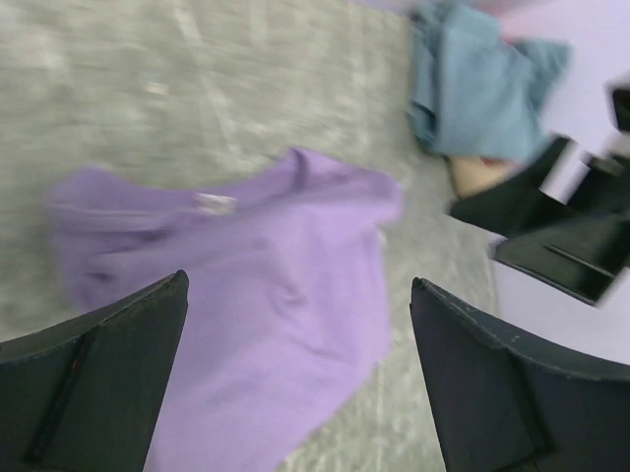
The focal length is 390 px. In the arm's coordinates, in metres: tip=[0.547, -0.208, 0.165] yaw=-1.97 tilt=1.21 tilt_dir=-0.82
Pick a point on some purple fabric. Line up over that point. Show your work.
Purple fabric: pixel (287, 326)
Going straight down, the gripper lands at: (139, 286)
Error right in the image: about 0.115 m
Error up in the image: about -0.031 m
Image right, in the arm's axes = (cos(yaw), sin(yaw)) = (cos(-1.97), sin(-1.97)) = (-0.389, -0.921)
Image up, in the arm's axes = (-sin(yaw), cos(yaw)) = (0.921, -0.389)
Move = error right * image right + error up * image up = 0.115 * (-0.389, -0.921) + (-0.031) * (0.921, -0.389) = (-0.073, -0.094) m
Target = tip + move = (0.547, -0.208) + (-0.073, -0.094) = (0.474, -0.302) m
Length of the move = sqrt((-0.073)^2 + (-0.094)^2) = 0.119 m
Lined up before the move (within 0.02 m)? 0.119 >= 0.02, so no
